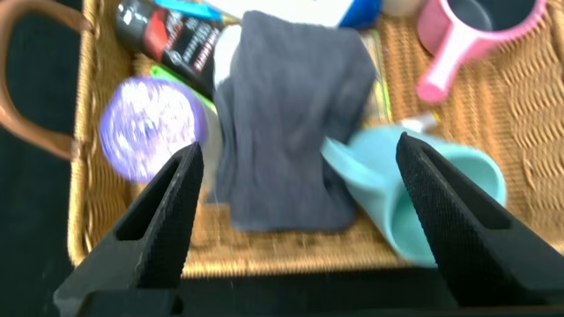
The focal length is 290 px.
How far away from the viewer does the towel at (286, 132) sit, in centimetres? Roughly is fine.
About 22 centimetres.

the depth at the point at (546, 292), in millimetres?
Roughly 60 millimetres from the viewpoint.

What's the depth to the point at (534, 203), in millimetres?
Maybe 256 millimetres.

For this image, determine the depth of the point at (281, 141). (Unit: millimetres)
About 217 millimetres from the camera.

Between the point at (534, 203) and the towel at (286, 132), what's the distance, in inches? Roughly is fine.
I get 9 inches.

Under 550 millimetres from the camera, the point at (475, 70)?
Yes

